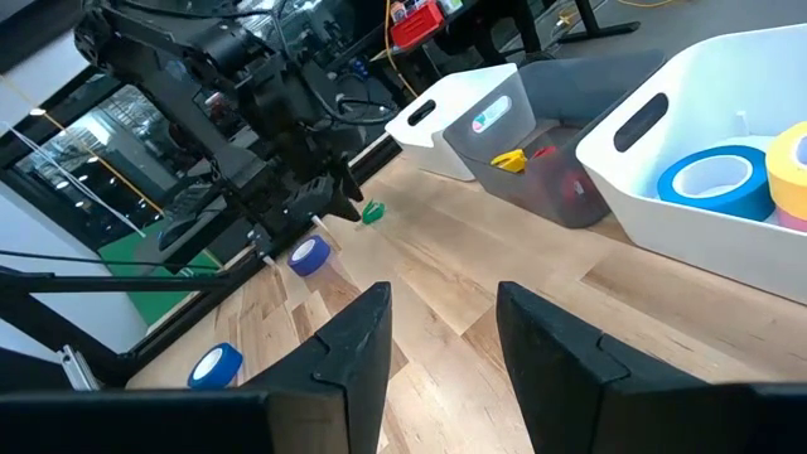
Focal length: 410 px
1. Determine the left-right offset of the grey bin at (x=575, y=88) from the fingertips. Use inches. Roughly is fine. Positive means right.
6
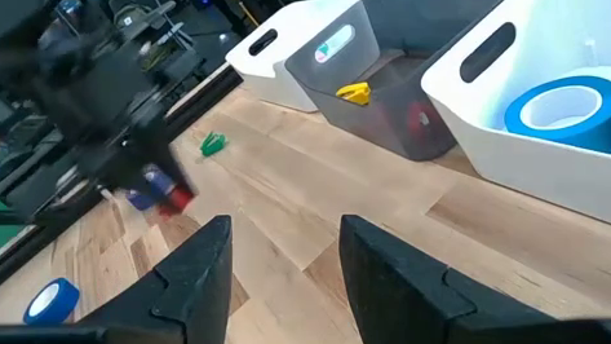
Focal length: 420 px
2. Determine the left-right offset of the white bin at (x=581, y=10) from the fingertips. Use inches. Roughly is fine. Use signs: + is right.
8
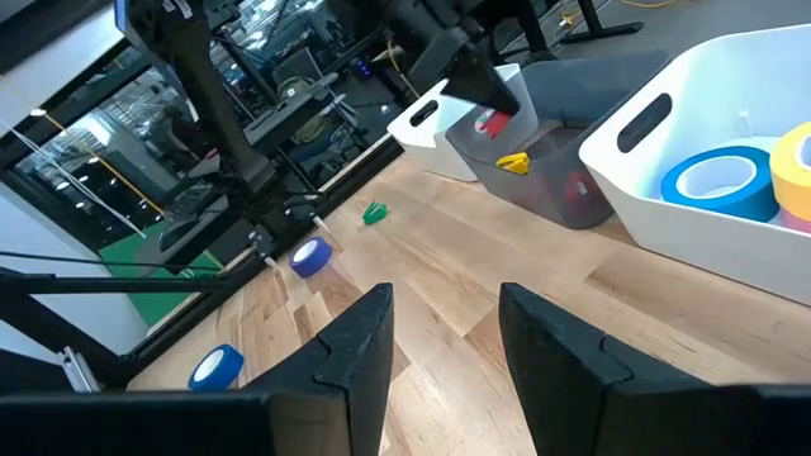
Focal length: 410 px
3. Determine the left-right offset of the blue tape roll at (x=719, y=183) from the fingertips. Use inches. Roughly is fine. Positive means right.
7
